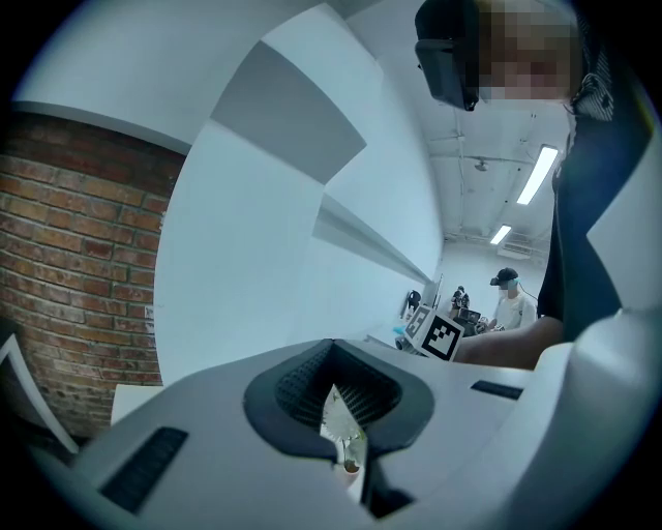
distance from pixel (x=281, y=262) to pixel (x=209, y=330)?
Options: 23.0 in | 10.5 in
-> 10.5 in
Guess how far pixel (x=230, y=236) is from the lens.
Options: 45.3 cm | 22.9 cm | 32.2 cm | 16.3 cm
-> 32.2 cm
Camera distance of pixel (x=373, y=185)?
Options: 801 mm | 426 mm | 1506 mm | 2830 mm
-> 801 mm
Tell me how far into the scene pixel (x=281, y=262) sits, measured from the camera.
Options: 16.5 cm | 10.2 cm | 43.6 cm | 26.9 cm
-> 43.6 cm
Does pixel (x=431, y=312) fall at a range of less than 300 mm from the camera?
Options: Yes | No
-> Yes
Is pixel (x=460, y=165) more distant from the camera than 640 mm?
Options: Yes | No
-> Yes
